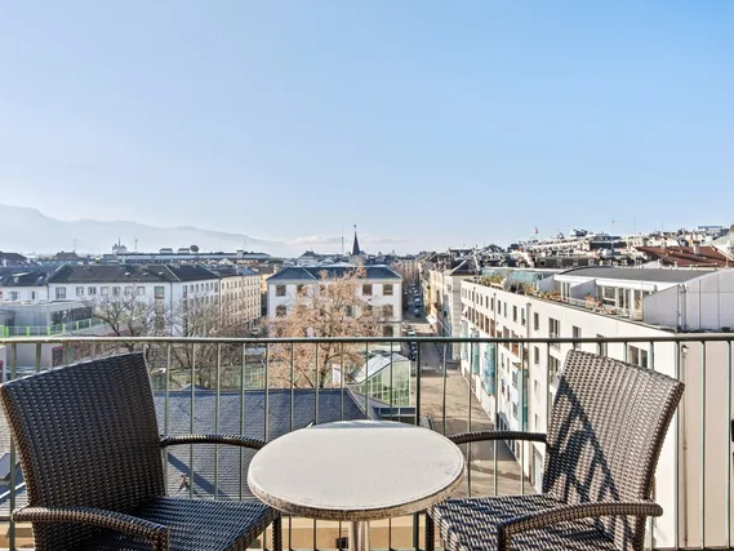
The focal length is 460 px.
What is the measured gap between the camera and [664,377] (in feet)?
5.20

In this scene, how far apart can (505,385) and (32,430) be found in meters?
19.1

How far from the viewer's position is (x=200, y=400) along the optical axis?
9373 mm

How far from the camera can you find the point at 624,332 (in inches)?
449

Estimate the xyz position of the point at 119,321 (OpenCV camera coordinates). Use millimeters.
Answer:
(-13482, 2520, 25967)

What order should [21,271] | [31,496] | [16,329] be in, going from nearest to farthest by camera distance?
[31,496], [16,329], [21,271]

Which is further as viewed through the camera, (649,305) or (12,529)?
(649,305)

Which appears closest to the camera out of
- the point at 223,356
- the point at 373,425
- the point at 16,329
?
the point at 373,425

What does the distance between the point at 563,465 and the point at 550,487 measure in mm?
115

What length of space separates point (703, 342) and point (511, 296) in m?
17.2

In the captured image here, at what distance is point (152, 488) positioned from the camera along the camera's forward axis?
76.3 inches

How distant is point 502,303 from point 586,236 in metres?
51.2

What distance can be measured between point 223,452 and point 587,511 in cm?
652

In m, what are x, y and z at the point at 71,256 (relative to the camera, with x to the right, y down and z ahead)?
(-48.41, -3.24, 78.06)

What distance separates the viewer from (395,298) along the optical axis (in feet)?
107

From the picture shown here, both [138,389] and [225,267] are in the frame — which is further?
[225,267]

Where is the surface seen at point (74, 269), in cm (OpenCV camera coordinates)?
(-2417, -57, 3935)

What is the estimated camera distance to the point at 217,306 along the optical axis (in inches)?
1271

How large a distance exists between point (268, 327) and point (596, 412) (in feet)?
81.0

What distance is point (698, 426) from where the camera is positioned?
31.4ft

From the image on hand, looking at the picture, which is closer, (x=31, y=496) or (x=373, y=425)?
(x=31, y=496)

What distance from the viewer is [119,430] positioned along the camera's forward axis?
1838 millimetres

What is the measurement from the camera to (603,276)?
1586cm
